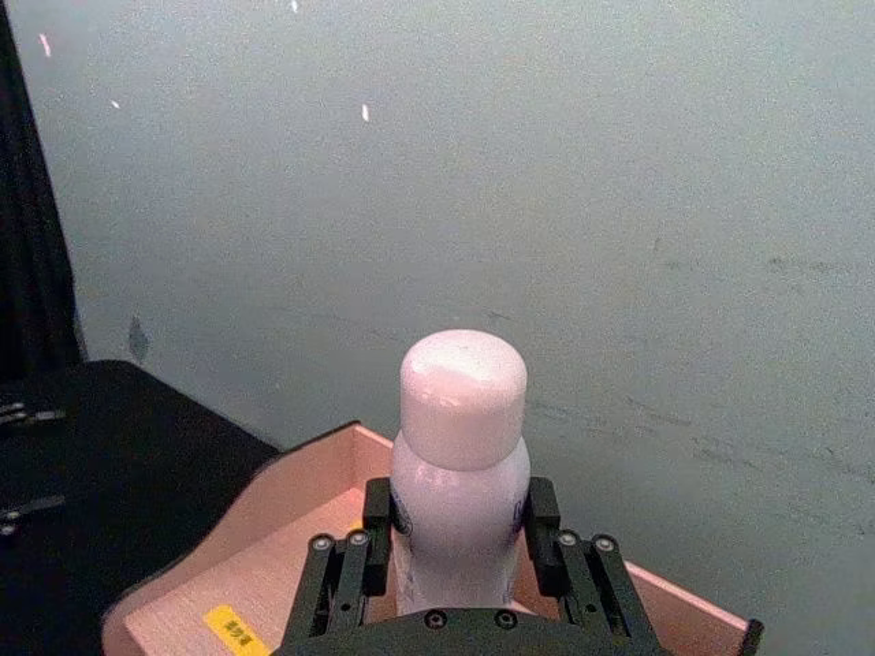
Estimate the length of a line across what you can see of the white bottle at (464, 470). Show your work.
True span ≈ 3.7 cm
Opposite edges: (392, 473), (527, 468)
Span in the image = √((527 - 392)² + (473 - 468)²) = 135 px
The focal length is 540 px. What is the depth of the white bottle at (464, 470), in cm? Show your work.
Depth = focal length × true span / span in the image = 540 × 3.7 / 135 = 14.8 cm
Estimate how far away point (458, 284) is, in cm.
41.0
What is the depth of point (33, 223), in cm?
84.3
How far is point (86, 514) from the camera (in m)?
0.503
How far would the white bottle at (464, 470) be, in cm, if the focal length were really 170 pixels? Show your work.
Depth = focal length × true span / span in the image = 170 × 3.7 / 135 = 4.7 cm
